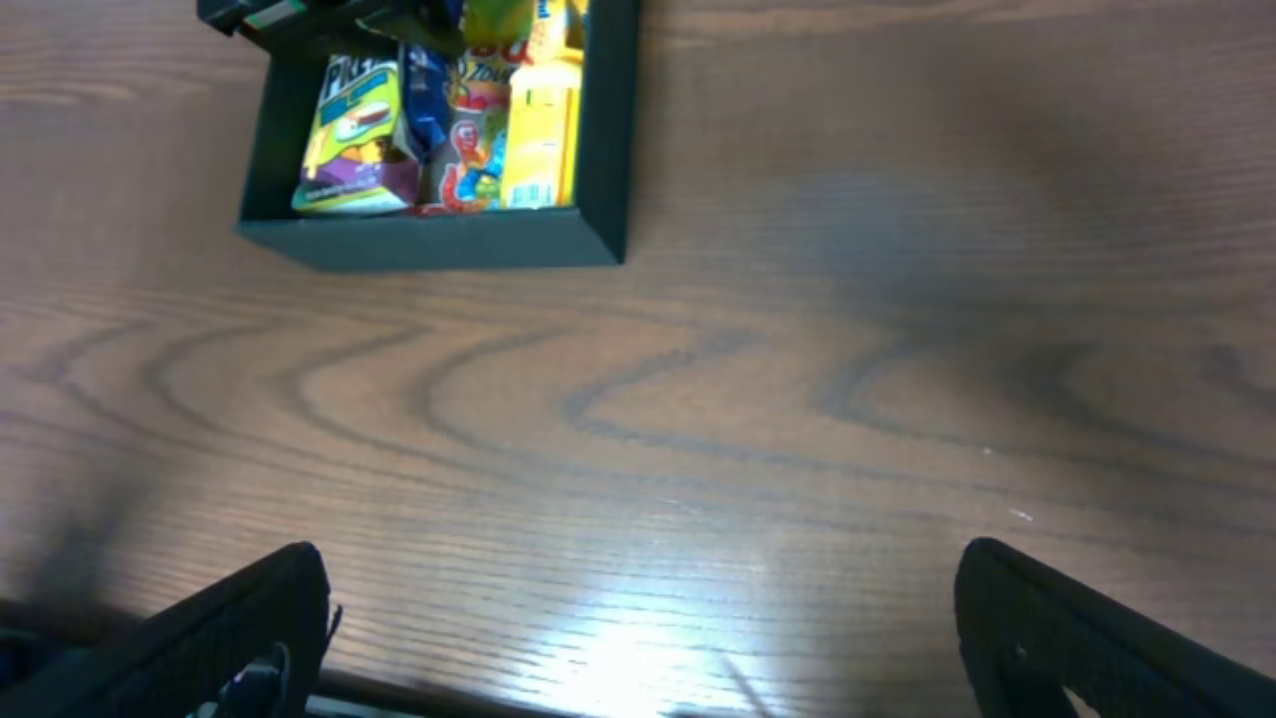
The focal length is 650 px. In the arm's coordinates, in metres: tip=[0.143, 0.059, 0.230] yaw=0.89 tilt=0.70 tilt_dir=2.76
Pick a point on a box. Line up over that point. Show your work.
Box: at (561, 236)
Spot straight below the gripper: (750, 535)
Error right in the picture: about -0.089 m
Error up in the picture: about 0.151 m
Picture right, in the arm's axes = (cos(yaw), sin(yaw)) = (cos(0.89), sin(0.89)) = (0.629, 0.777)
Picture up, in the arm's axes = (-sin(yaw), cos(yaw)) = (-0.777, 0.629)
Move = error right * picture right + error up * picture up = -0.089 * (0.629, 0.777) + 0.151 * (-0.777, 0.629) = (-0.173, 0.026) m
Goal = tip + move = (0.143, 0.059) + (-0.173, 0.026) = (-0.030, 0.085) m
Length of the move = sqrt((-0.173)^2 + 0.026^2) = 0.175 m
Already lined up (within 0.02 m)? 0.175 >= 0.02, so no
